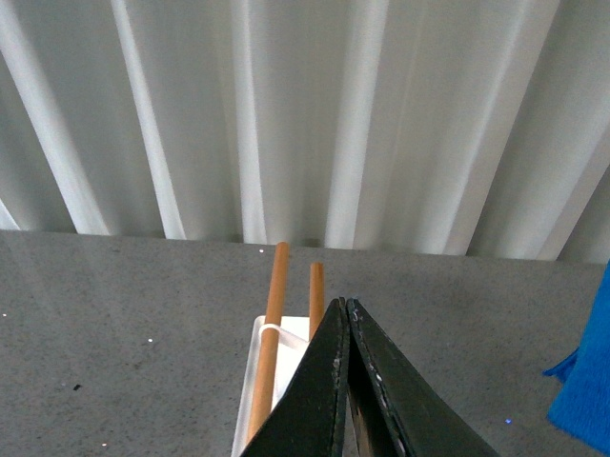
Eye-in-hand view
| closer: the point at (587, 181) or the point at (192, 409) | The point at (192, 409). |
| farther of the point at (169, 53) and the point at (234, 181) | The point at (234, 181). |
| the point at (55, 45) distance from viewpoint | 0.48 m. |
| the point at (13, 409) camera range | 0.40 m. |
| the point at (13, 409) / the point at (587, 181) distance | 0.79 m. |
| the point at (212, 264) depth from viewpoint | 0.61 m. |
